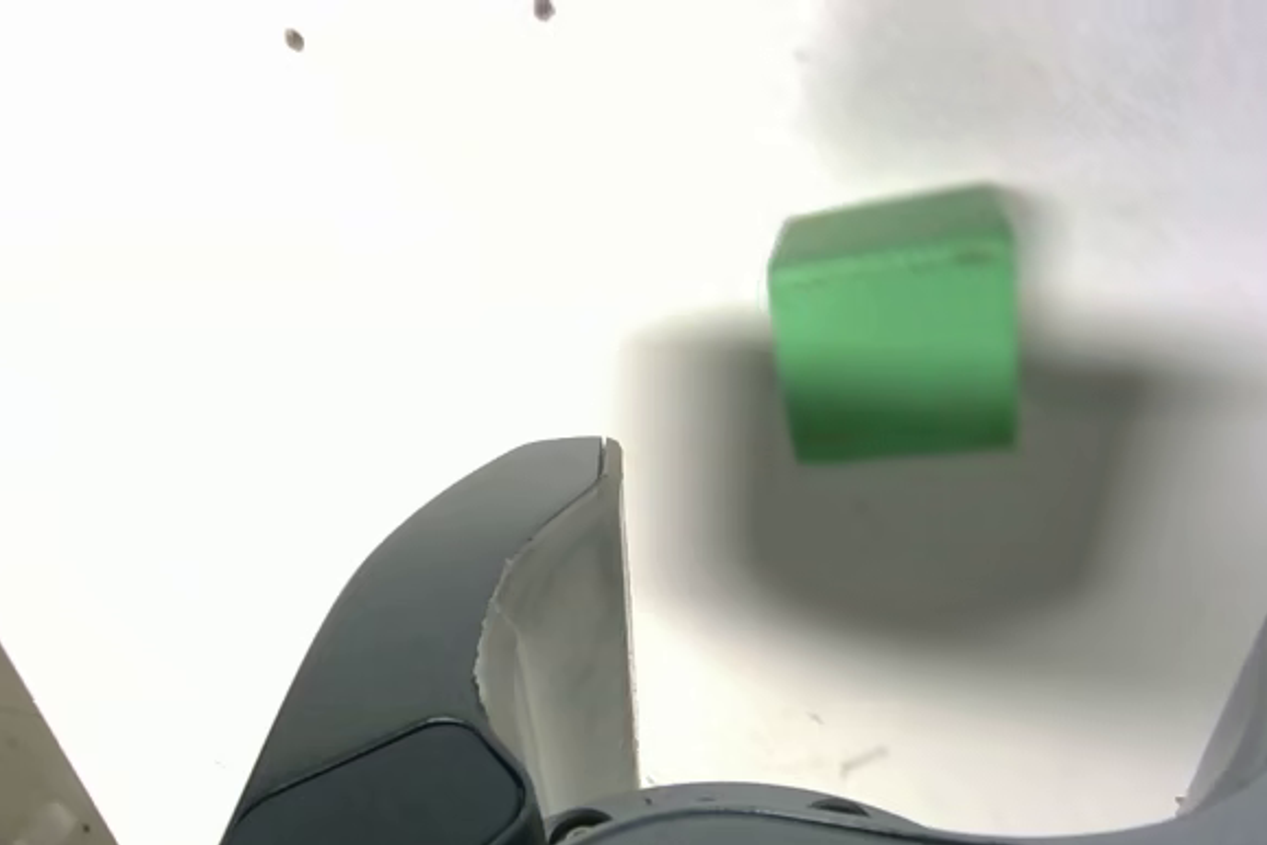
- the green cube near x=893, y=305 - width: 4.0 cm
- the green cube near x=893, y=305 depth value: 14.6 cm
